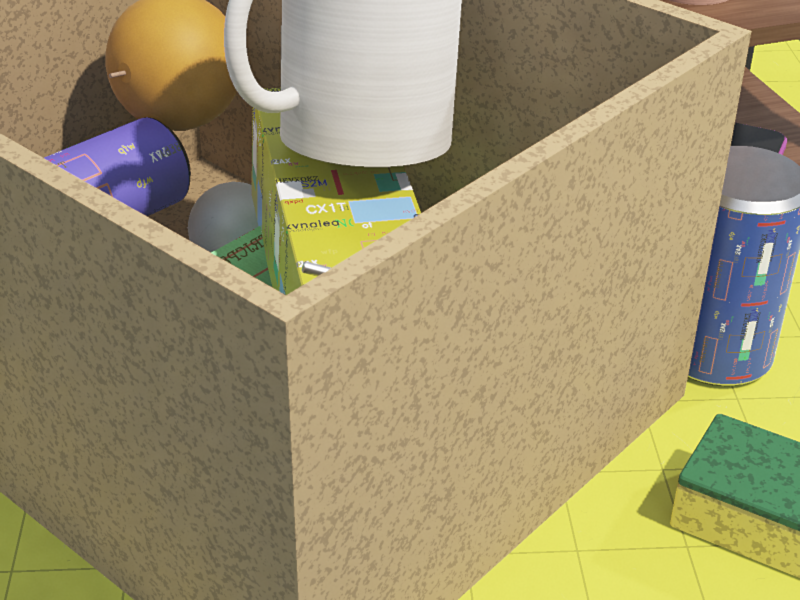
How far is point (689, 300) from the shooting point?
27.19 inches

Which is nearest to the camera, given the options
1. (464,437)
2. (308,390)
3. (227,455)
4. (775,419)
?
(308,390)

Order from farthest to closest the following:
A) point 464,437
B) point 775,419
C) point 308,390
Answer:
point 775,419
point 464,437
point 308,390

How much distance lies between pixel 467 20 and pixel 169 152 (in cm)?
18.5

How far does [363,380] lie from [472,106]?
29.8cm

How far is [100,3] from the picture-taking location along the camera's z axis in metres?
0.817

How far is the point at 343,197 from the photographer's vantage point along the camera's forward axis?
0.657m

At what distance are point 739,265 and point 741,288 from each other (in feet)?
0.049

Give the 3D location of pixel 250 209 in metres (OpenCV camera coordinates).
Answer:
(-0.089, -0.054, 0.794)

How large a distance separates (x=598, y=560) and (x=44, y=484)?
0.877 feet

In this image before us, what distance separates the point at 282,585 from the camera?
0.513 m

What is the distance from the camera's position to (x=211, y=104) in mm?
774

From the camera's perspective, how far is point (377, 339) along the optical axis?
477 mm

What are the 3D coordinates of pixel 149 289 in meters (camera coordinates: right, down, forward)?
(-0.090, -0.004, 0.481)

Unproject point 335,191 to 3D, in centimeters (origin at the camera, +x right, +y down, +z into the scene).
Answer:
(-3.2, -5.4, 66.0)

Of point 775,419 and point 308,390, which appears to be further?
point 775,419

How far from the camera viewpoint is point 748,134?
944mm

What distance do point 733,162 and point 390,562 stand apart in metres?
0.301

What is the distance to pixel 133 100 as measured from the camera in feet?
2.529

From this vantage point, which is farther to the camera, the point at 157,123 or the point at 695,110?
the point at 157,123

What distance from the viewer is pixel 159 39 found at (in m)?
0.752

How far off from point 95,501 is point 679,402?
0.325 metres

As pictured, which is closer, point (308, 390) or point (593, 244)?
point (308, 390)
